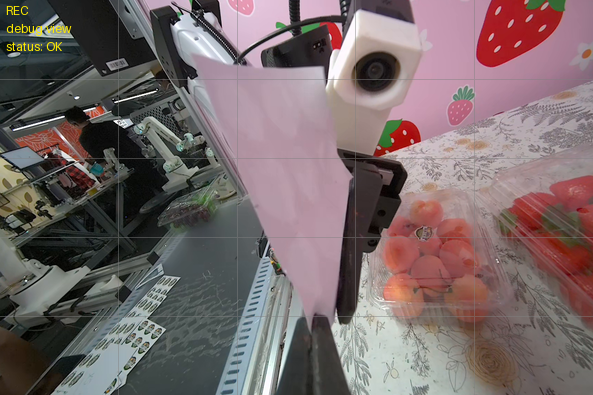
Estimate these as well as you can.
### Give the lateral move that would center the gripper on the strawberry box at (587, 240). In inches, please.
right by 10.3 in

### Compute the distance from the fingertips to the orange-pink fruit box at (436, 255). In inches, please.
9.6 in

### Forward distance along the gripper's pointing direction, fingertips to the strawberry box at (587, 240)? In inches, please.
4.8 in

